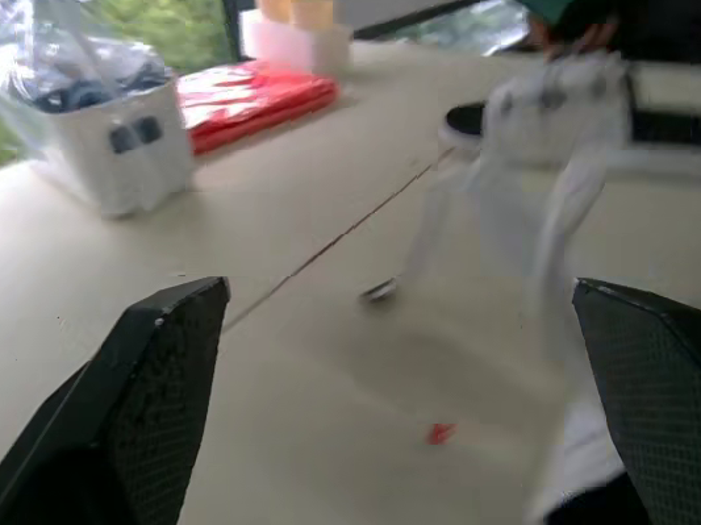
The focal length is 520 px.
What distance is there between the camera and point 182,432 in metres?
0.074

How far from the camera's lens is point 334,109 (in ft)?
1.940

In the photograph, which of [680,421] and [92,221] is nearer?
[680,421]

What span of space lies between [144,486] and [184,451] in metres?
0.012

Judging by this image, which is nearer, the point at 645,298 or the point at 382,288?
the point at 645,298

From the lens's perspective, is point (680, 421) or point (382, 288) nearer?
point (680, 421)

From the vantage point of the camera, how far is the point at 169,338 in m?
0.072

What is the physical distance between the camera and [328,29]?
23.22 inches

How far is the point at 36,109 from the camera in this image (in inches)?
14.25

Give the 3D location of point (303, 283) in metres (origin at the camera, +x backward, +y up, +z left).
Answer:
(-0.293, -0.012, 0.027)

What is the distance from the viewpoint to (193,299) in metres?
0.083

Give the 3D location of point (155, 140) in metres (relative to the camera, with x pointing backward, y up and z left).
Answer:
(-0.381, 0.091, 0.144)

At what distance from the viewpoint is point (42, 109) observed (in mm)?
362

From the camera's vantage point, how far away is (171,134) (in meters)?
0.390

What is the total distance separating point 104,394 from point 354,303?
0.706ft

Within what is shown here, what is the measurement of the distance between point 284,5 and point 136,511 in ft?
2.157

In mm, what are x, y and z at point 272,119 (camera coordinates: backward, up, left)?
(-530, 147, 80)

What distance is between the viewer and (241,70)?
60.5 centimetres

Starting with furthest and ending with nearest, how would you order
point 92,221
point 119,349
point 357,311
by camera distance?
point 92,221
point 357,311
point 119,349

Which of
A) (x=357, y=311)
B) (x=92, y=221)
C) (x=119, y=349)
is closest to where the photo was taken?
(x=119, y=349)

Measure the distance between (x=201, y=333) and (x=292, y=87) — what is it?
0.518 metres

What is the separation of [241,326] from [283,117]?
1.082ft

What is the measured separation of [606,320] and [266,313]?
8.08 inches
